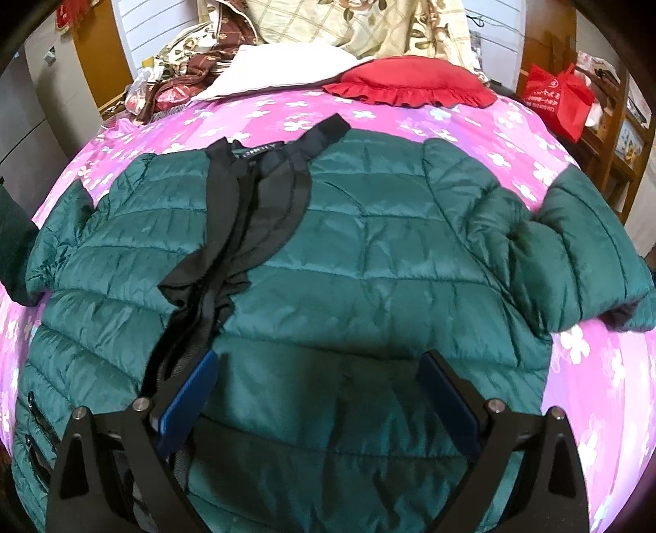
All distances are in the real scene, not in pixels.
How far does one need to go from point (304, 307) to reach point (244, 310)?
0.111 feet

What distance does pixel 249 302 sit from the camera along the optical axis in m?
0.139

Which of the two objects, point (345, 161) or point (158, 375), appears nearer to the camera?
point (158, 375)

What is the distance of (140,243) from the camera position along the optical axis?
180 mm

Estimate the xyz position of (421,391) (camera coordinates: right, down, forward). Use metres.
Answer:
(0.051, 0.054, 0.106)

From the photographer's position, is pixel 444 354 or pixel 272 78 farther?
pixel 272 78

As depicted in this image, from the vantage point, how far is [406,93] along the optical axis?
1.132 ft

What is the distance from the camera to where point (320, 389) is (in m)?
0.112

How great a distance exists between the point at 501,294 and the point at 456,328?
0.040 metres

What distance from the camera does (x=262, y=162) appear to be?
21.3 cm

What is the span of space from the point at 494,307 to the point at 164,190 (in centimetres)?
30.6

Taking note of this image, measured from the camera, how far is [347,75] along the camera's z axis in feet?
1.274

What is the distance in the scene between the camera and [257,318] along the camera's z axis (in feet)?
0.441

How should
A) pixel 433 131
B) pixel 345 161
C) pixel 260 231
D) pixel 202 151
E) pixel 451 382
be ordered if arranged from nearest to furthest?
pixel 451 382, pixel 260 231, pixel 345 161, pixel 202 151, pixel 433 131

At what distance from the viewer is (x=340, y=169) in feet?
0.679

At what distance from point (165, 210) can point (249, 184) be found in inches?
3.51

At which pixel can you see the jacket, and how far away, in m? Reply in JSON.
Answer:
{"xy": [369, 254], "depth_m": 0.159}

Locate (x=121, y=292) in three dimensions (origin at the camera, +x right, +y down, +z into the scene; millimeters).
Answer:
(-152, 10, 152)
